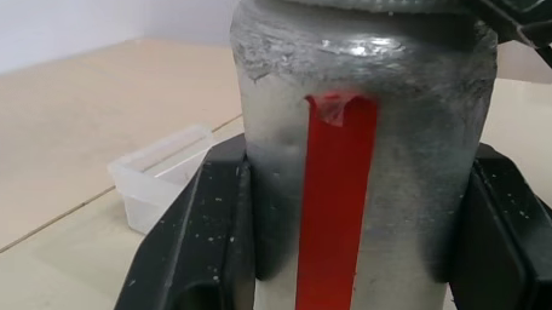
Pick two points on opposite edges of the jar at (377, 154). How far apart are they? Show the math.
Physical span ~ 3.4 cm
Endpoints: (251, 162), (475, 149)
Apparent span = sqrt((475 - 251)**2 + (162 - 149)**2) = 224 px
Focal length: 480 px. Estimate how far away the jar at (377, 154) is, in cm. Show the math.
Distance = focal length * physical span / apparent span = 480 * 3.4 / 224 = 7.3 cm
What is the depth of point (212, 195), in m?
0.071
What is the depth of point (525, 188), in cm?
7.3
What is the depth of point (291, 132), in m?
0.068
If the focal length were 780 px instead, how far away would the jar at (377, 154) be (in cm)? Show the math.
Distance = focal length * physical span / apparent span = 780 * 3.4 / 224 = 11.8 cm
